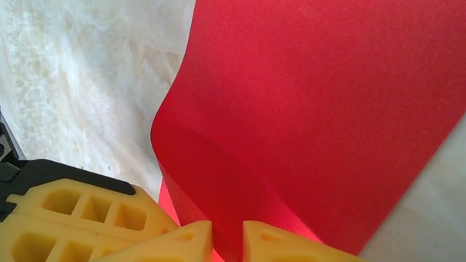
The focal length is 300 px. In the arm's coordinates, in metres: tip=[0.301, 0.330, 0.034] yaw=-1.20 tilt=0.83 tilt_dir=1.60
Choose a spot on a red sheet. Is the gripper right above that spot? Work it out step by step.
Red sheet: at (323, 82)
Where the gripper would land: (273, 209)
Error right in the picture ≈ 0.017 m
Error up in the picture ≈ 0.047 m
Picture right, in the arm's axes = (cos(yaw), sin(yaw)) = (cos(-1.20), sin(-1.20)) = (0.362, -0.932)
Picture up, in the arm's axes = (-sin(yaw), cos(yaw)) = (0.932, 0.362)
Move = error right × picture right + error up × picture up = 0.017 × (0.362, -0.932) + 0.047 × (0.932, 0.362) = (0.050, 0.001) m
Goal = tip + move = (0.301, 0.330) + (0.050, 0.001) = (0.351, 0.331) m
Distance to move = √(0.050² + 0.001²) = 0.050 m
Lined up (within 0.02 m)? 0.050 ≥ 0.02, so no
